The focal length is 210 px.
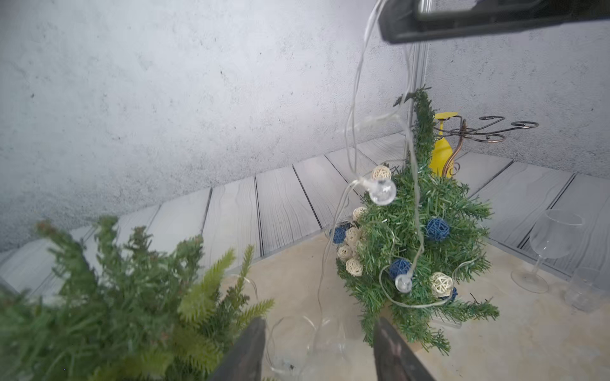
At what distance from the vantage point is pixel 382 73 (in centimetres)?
70.5

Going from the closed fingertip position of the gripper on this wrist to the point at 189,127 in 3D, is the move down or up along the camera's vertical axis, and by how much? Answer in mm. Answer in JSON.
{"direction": "up", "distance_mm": 216}

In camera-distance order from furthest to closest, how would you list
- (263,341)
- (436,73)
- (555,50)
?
(436,73) → (555,50) → (263,341)

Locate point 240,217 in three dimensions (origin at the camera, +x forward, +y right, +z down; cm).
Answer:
(64.3, -21.7, 4.6)

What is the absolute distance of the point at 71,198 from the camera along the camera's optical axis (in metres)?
0.440

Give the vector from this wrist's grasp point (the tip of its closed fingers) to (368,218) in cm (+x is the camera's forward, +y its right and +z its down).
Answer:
(20.5, 7.8, -2.8)

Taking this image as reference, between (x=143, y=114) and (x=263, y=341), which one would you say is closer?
(x=263, y=341)

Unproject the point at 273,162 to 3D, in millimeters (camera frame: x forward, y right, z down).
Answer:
(637, -116, -111)

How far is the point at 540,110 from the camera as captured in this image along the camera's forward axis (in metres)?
0.541

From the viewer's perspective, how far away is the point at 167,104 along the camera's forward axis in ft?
1.528

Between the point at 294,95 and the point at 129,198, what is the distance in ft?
1.562

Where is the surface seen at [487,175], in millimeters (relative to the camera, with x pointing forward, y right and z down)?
(688, 564, -81)

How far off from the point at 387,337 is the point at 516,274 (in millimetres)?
673

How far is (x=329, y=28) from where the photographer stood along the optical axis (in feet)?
1.871

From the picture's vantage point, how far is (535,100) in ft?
1.782

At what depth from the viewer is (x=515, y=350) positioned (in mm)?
400

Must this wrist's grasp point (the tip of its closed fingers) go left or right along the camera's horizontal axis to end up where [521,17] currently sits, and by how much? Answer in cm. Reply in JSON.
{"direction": "right", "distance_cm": 8.6}

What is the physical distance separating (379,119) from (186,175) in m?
0.646

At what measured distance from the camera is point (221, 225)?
622mm

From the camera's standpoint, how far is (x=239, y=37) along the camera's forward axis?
483mm

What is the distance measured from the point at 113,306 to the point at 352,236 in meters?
0.307

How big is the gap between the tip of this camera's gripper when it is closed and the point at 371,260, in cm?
21.5

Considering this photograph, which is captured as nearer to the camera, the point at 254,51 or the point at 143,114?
the point at 143,114

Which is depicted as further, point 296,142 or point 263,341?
point 296,142

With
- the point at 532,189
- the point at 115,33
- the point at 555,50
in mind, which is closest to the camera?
the point at 115,33

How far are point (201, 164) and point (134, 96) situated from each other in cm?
17.7

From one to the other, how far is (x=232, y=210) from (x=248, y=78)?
333mm
